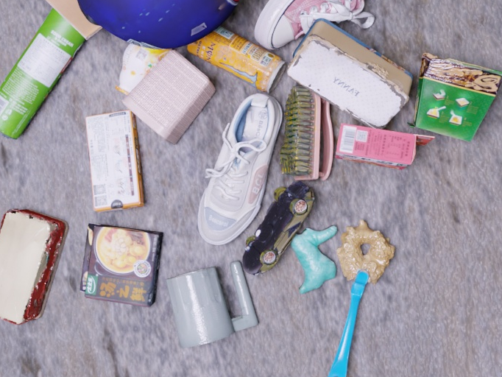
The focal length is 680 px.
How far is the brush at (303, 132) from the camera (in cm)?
100.7
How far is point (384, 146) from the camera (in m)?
0.94
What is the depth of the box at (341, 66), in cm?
96.6
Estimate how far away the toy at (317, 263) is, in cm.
101.1
